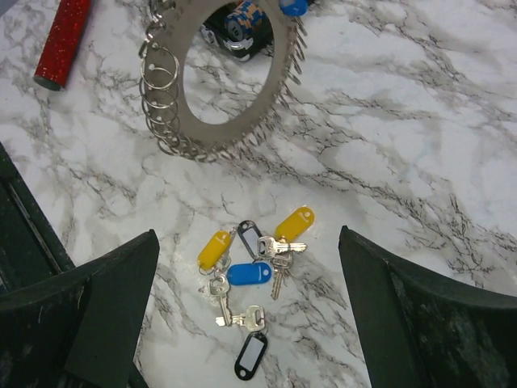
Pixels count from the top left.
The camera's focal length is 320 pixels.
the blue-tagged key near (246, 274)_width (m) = 0.02
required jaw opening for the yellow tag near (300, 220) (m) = 0.02
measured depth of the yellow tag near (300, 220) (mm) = 342
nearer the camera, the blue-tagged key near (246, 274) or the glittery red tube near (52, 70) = blue-tagged key
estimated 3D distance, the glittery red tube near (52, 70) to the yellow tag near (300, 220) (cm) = 45
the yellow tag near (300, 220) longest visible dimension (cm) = 5
